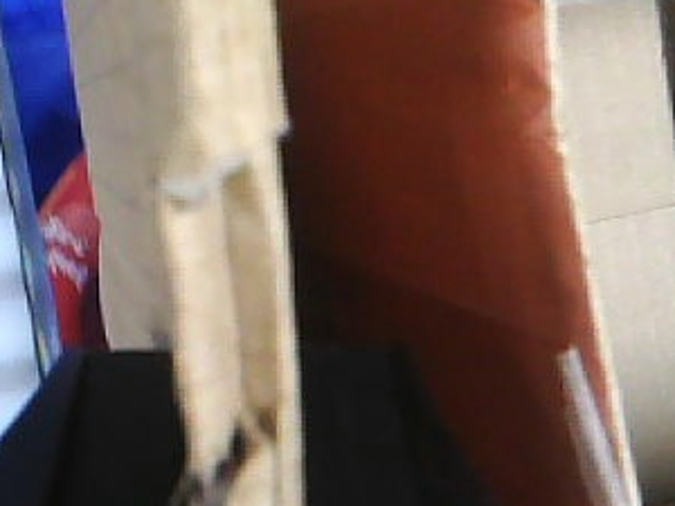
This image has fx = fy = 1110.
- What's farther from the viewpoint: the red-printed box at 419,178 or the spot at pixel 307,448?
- the red-printed box at 419,178
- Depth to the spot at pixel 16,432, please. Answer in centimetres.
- approx. 8.9 centimetres
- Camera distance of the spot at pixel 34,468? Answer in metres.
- approx. 0.084 metres
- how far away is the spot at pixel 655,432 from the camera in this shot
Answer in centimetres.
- approx. 31.7 centimetres
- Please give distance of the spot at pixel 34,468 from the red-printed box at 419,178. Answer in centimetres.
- approx. 8.1 centimetres
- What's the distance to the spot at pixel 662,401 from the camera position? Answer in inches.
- approx. 12.5 inches
